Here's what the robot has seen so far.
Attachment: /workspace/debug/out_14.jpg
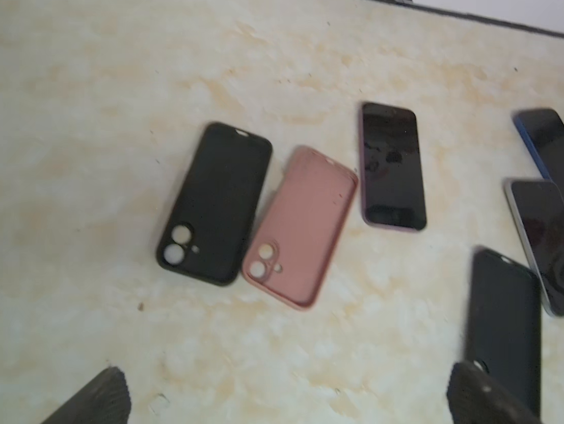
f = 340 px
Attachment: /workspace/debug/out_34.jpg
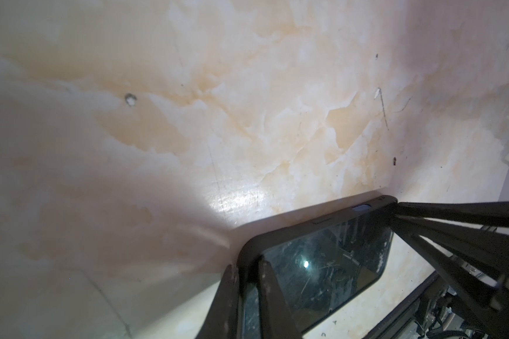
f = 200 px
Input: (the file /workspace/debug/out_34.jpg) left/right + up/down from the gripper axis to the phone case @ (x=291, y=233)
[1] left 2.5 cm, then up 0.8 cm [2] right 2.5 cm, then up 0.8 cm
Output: [2] right 2.5 cm, then up 0.8 cm
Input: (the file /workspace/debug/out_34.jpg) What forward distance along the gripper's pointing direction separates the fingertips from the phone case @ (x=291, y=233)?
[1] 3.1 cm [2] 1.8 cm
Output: [2] 1.8 cm
